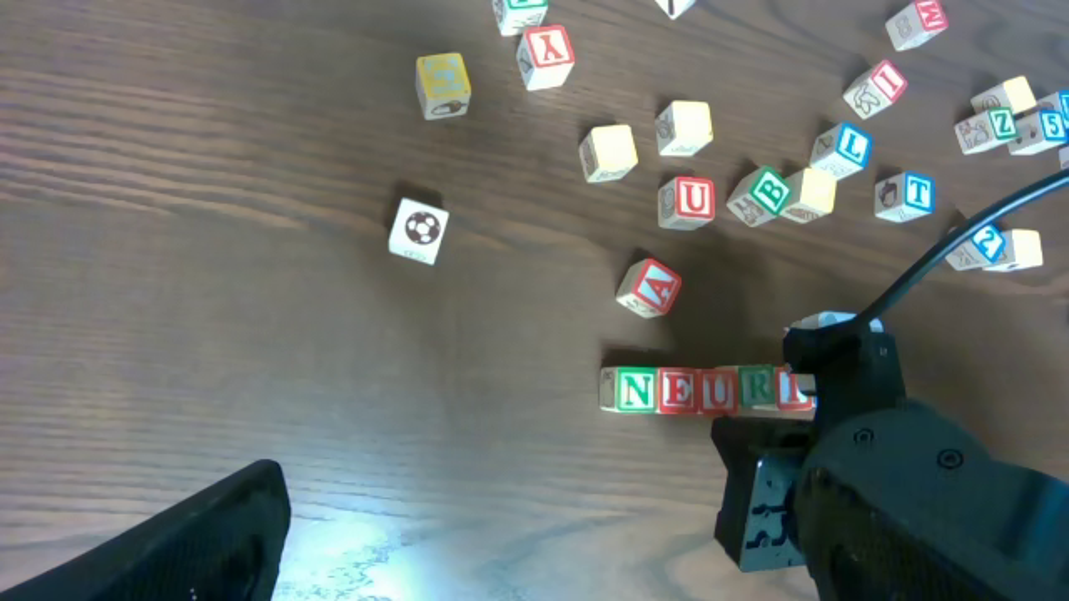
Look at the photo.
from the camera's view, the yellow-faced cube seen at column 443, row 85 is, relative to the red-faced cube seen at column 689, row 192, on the left.
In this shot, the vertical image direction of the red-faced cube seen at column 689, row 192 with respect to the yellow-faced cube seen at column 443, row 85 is down.
